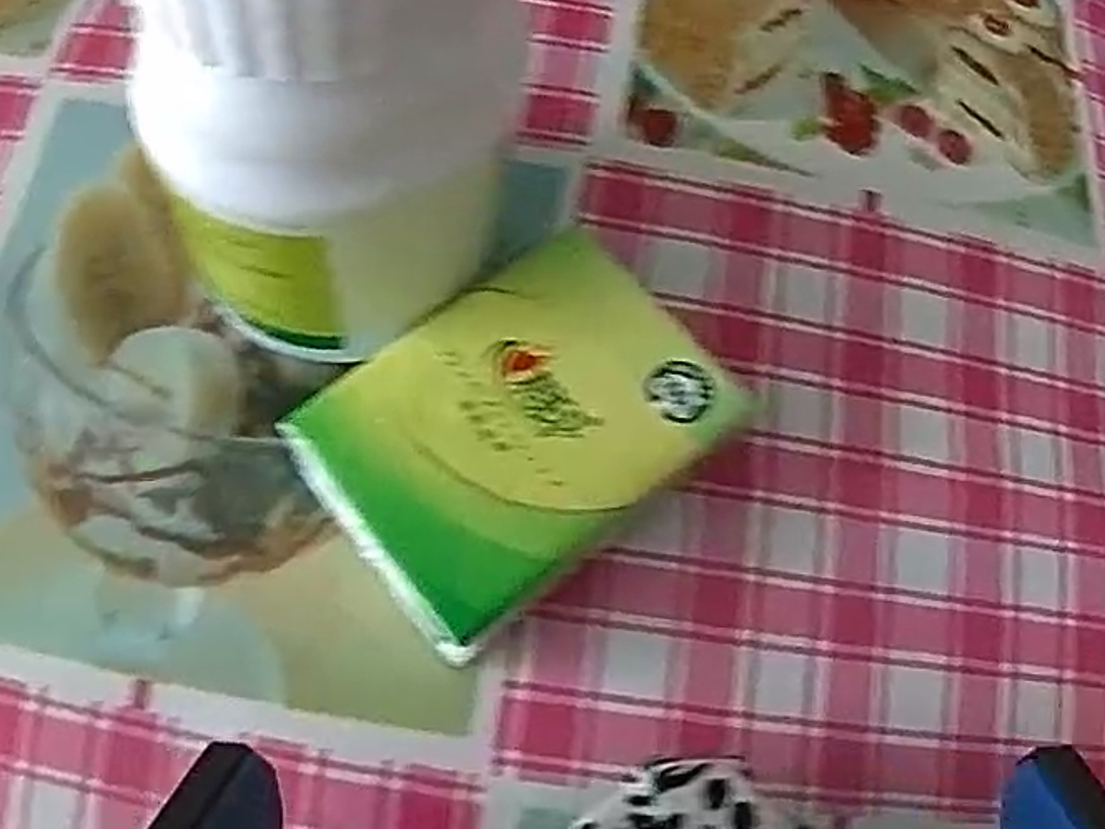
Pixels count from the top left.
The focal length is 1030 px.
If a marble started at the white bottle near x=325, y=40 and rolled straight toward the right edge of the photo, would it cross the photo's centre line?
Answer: yes
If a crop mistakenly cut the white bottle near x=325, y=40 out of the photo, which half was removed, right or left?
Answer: left
